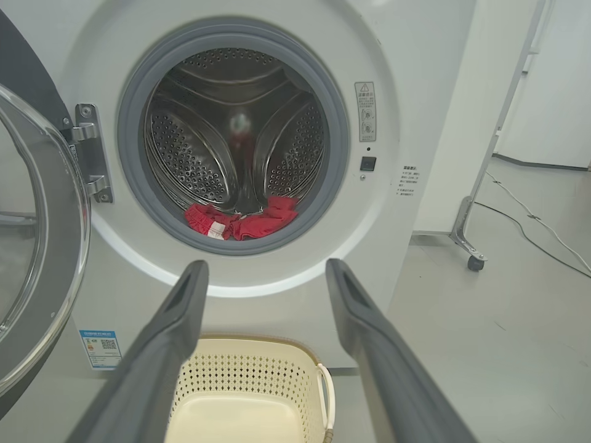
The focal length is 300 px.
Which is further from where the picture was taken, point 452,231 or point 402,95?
point 452,231

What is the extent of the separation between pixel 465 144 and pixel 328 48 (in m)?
0.932

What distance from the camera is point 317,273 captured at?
520 millimetres

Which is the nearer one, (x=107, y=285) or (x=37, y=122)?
(x=37, y=122)

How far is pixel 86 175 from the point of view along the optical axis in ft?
1.293

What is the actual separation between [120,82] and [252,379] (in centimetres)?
53.6

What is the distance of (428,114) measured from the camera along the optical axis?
0.432m

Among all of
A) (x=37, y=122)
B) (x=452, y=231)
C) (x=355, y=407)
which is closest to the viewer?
(x=37, y=122)

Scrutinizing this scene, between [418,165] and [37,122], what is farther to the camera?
[418,165]

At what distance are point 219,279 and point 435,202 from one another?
1.009 m

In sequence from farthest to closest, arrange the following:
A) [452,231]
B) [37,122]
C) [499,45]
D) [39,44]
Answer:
[452,231]
[499,45]
[39,44]
[37,122]

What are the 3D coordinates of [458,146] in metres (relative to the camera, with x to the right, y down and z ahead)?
(0.574, -0.266, 1.135)

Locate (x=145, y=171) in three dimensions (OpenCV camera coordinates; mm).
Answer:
(-220, -73, 425)

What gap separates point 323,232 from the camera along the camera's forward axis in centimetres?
49.8

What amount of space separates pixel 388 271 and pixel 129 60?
0.495m

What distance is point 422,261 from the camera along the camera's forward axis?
1220 mm

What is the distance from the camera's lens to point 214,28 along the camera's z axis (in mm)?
364

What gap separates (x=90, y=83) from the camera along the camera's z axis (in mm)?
355

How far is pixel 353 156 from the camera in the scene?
45.6 cm

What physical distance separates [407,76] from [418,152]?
0.338 ft

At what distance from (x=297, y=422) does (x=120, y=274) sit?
43.0 centimetres

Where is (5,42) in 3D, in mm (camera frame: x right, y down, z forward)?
(-261, -164, 239)

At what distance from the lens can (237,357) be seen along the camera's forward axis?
53.6cm
